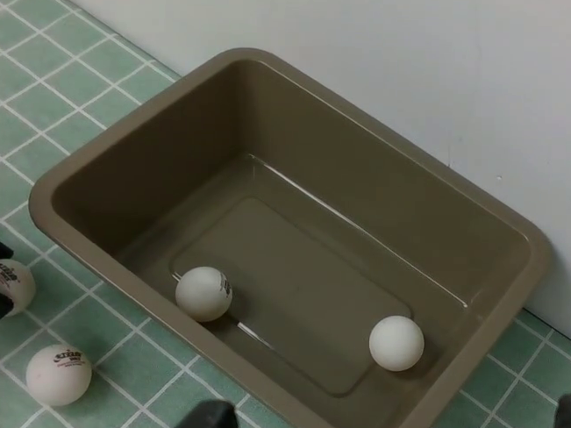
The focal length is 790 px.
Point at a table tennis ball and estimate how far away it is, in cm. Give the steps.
Pixel: (396, 333)
Edge pixels: (369, 343), (423, 343)
Apparent size = 423 - 369 = 54 px
Real size ≈ 3.8 cm
Depth = focal length · real size / apparent size = 790 · 3.8 / 54 = 55.6 cm
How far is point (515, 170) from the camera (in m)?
0.555
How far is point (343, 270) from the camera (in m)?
0.633
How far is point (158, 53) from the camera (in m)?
0.734
